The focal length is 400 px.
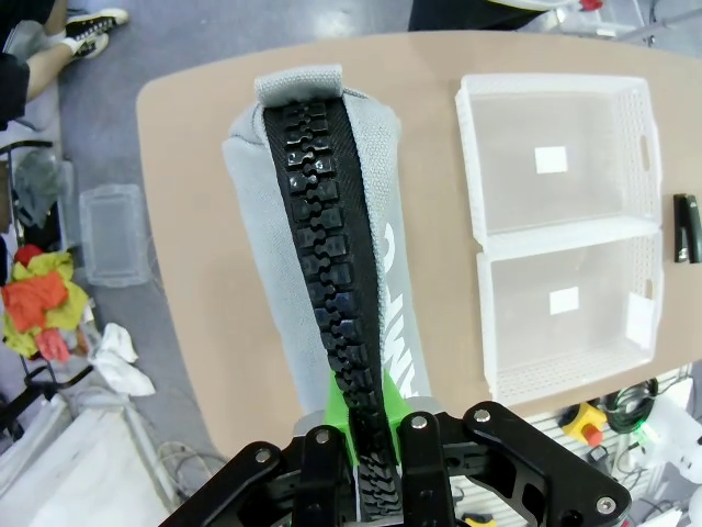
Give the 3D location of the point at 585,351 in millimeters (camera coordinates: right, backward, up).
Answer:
(375, -560, -133)

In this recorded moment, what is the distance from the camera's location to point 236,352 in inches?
21.61

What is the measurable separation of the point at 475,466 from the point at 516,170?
0.47 metres

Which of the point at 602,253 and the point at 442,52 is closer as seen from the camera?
the point at 442,52

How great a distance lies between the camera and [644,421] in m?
0.71

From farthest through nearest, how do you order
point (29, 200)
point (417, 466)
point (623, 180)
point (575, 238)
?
point (29, 200) → point (623, 180) → point (575, 238) → point (417, 466)

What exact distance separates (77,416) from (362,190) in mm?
2092

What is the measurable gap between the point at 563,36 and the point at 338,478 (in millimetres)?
605

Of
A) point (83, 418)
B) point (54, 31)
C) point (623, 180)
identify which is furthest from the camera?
point (83, 418)

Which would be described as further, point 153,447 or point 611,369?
point 153,447

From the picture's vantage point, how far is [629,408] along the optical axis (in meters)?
0.73

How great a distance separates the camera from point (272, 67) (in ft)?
1.51

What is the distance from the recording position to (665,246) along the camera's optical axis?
527mm

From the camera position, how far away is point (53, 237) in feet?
4.00

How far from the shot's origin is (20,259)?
1151 millimetres

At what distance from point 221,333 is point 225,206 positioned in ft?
0.58

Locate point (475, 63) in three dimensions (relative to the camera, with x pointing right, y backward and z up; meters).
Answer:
(0.162, -0.462, 0.272)

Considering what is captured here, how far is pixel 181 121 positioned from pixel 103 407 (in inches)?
64.11

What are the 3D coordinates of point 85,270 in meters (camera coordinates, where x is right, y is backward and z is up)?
(-1.093, -1.372, -0.005)

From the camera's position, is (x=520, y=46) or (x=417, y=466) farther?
(x=520, y=46)

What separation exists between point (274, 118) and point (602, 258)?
1.890ft

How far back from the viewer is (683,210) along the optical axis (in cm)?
49.0

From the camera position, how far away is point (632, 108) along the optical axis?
1.438 feet
